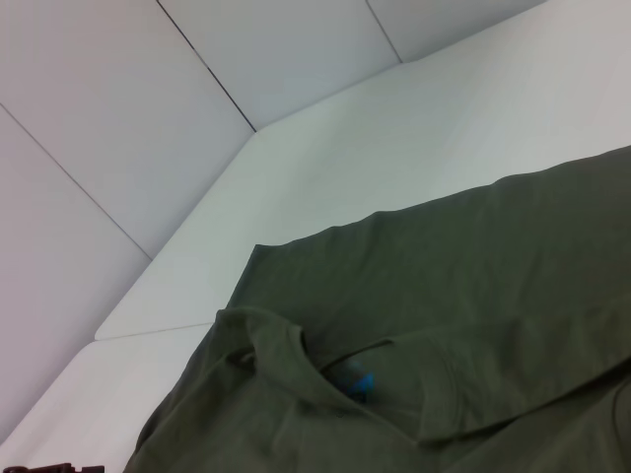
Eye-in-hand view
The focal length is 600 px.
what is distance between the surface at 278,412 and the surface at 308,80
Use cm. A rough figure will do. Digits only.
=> 79
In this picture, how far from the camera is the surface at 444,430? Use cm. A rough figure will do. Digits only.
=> 39
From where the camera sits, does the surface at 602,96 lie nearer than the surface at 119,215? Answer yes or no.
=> Yes.
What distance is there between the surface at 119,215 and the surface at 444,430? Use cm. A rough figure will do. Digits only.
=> 83
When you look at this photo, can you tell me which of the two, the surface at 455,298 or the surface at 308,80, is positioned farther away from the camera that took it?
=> surface at 308,80
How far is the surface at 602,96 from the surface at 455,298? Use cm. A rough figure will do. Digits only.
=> 28
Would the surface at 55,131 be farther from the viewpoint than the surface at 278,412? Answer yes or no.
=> Yes.
